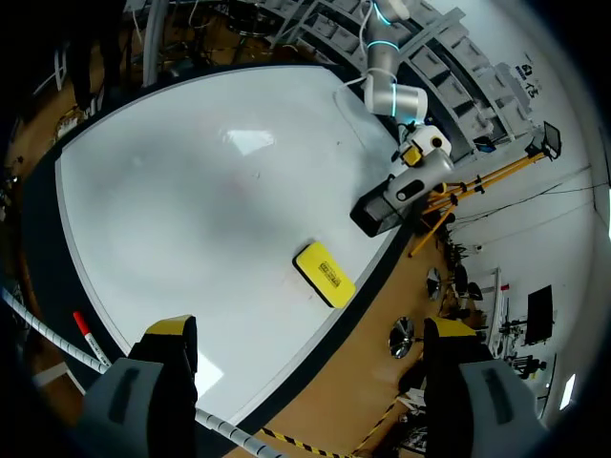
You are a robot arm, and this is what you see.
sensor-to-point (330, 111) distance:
49 cm
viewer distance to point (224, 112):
32 cm
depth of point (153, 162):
23 cm
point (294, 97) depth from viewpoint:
43 cm
